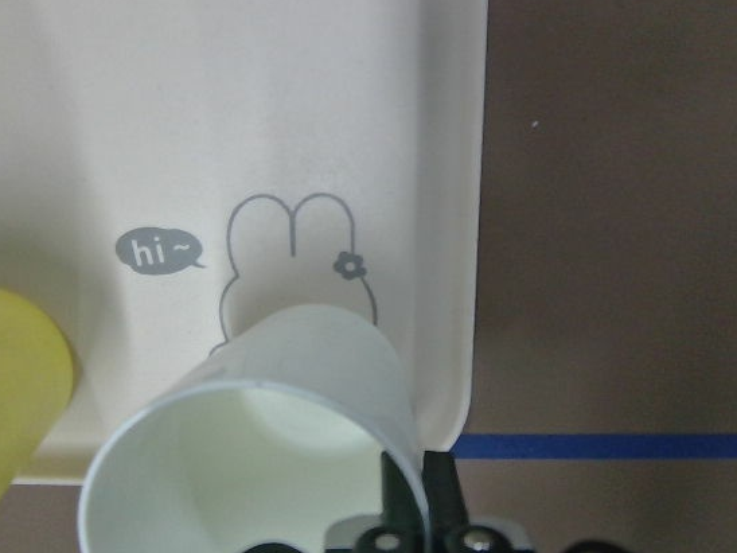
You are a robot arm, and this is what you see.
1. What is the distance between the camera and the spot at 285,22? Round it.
Approximately 19 centimeters
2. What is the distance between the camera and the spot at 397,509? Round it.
Approximately 13 centimeters
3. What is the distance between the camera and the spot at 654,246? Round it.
Approximately 20 centimeters
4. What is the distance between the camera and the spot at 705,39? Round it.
Approximately 19 centimeters
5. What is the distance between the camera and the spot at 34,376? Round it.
Approximately 19 centimeters
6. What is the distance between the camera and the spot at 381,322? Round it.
Approximately 21 centimeters
